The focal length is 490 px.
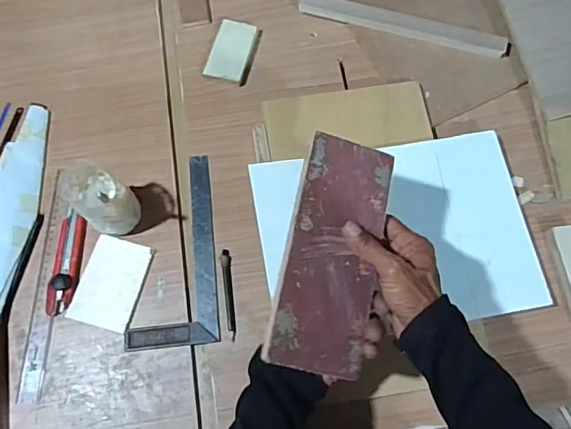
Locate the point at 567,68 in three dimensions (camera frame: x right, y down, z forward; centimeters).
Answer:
(38.8, -20.2, 67.2)

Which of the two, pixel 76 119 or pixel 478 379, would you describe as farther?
pixel 76 119

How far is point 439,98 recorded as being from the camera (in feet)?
2.264

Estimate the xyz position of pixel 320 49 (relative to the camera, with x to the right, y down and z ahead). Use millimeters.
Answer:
(53, -248, 736)

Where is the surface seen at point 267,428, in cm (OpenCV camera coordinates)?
(-1.6, 18.7, 42.7)

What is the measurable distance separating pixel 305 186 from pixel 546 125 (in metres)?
0.405

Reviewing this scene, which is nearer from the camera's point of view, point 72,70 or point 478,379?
point 478,379

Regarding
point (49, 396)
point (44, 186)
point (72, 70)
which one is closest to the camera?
point (49, 396)

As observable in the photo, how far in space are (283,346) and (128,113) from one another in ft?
1.459

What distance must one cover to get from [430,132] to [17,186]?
1.838 ft

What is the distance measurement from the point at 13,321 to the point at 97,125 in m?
0.284

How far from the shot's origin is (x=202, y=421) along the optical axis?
0.570 m

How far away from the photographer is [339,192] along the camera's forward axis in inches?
18.12

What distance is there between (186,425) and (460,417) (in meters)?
0.320

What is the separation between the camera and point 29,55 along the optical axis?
0.734 m

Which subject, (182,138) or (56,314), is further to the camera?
(182,138)

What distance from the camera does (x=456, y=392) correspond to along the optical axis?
15.56 inches

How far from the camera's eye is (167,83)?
0.714m

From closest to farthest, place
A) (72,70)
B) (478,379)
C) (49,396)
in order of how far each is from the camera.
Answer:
(478,379) < (49,396) < (72,70)

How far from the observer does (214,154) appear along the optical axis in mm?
673

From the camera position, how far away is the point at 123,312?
60.4cm

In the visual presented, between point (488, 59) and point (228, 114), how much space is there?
378mm

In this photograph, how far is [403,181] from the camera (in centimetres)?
62.7
